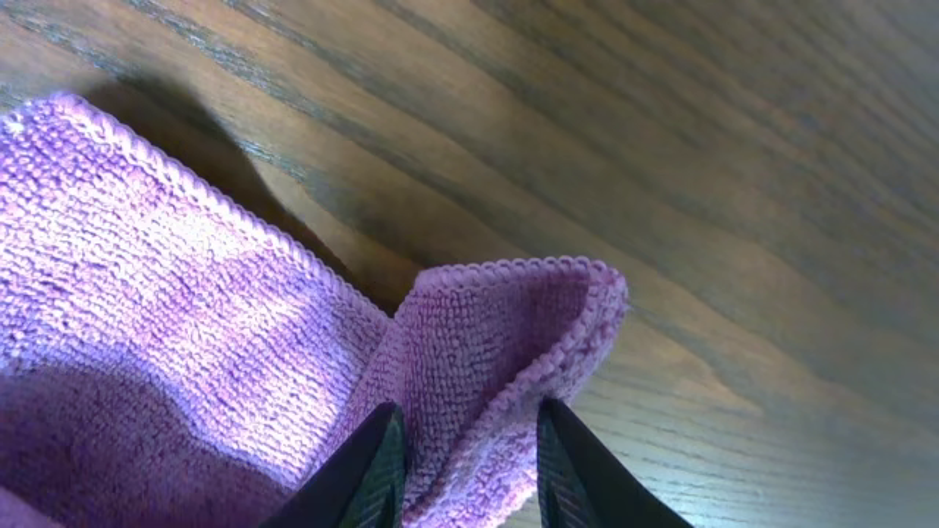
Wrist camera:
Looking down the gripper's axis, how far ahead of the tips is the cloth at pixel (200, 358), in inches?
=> 0.5 inches
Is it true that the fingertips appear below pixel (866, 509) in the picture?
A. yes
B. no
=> B
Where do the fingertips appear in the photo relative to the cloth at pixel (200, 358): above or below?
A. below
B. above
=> A
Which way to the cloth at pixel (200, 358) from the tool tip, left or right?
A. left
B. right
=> A
